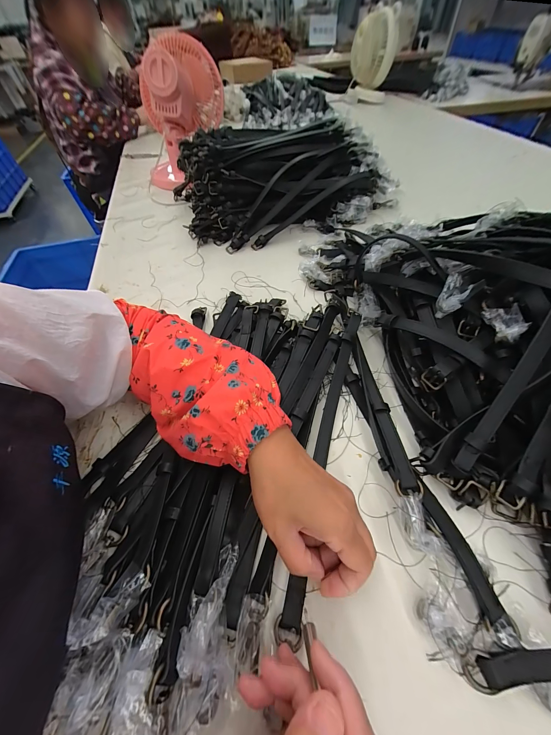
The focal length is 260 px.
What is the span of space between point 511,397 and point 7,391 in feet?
1.313

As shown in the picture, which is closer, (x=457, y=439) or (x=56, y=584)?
(x=56, y=584)

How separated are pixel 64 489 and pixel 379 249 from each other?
452mm

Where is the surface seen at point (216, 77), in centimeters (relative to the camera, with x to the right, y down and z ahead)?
(-12.6, -62.6, 56.9)

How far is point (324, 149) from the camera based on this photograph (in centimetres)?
54.1

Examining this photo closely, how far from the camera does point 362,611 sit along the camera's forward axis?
8.38 inches

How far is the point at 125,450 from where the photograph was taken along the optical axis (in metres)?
0.294

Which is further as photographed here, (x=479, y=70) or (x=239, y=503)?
(x=479, y=70)

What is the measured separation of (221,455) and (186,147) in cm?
56.6

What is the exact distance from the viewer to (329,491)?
0.665ft

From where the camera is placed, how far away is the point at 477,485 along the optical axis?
0.782ft

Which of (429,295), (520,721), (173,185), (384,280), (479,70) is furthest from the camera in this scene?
(479,70)

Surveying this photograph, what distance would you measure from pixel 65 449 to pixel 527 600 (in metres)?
0.391

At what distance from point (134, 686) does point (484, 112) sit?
1.764m

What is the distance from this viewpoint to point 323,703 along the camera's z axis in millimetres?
133

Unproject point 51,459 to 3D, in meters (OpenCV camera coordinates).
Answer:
(-0.169, 0.070, 0.200)

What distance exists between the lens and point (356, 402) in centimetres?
32.6

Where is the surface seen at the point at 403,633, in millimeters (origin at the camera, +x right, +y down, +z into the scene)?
(98, 204, 202)

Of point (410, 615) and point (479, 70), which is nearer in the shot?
point (410, 615)

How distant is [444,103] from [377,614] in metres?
1.709

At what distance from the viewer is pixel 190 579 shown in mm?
211

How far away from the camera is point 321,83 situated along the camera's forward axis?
110.5 cm

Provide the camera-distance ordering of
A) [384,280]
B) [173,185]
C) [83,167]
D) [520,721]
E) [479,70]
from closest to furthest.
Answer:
[520,721], [384,280], [173,185], [83,167], [479,70]
